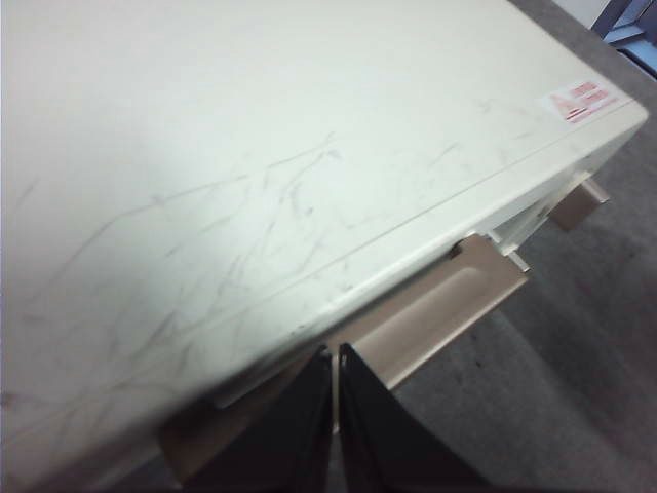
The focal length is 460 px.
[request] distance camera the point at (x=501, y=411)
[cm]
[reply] 35.8 centimeters.
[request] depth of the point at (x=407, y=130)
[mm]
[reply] 188 millimeters.
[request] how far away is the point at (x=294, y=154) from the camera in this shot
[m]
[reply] 0.165 meters.
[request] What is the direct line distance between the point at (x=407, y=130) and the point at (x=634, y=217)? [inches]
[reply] 18.4 inches.
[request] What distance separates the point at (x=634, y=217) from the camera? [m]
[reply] 0.535 meters.
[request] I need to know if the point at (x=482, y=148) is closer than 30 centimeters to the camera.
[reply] Yes.
